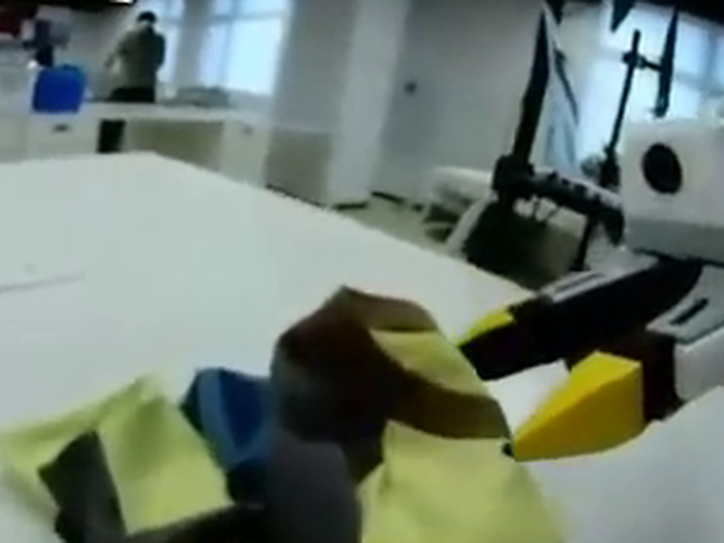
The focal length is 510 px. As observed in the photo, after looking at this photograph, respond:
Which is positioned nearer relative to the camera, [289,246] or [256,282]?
[256,282]

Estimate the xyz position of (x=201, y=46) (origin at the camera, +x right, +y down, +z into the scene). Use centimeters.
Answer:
(-175.0, -263.8, 519.5)

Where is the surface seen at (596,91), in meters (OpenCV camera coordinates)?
(2.037, -1.592, 3.848)

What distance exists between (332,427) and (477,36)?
15.926ft

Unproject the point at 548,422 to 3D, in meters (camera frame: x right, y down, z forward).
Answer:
(0.054, 0.041, 0.131)

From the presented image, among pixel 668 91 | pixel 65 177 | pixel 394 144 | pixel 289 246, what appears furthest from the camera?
pixel 394 144

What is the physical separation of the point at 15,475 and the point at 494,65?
474.3 cm

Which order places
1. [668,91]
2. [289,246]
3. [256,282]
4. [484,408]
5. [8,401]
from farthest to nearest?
[668,91], [289,246], [256,282], [8,401], [484,408]

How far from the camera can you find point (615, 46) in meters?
3.704

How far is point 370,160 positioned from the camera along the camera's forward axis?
454.4cm

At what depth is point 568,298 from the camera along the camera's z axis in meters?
0.217

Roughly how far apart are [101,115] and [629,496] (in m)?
2.679

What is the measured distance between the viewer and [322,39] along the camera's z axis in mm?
4078

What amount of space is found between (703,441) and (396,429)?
0.350 metres

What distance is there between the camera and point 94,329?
0.313 meters

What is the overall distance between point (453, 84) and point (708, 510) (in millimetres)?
4672

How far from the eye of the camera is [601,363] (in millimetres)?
146

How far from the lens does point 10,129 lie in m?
1.888

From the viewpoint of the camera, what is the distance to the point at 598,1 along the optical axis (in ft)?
12.144

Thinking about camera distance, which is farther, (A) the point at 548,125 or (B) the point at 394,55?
(B) the point at 394,55

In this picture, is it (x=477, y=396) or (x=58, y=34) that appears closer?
(x=477, y=396)

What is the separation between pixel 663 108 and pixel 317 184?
3187 mm

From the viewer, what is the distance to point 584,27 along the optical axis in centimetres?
381.4
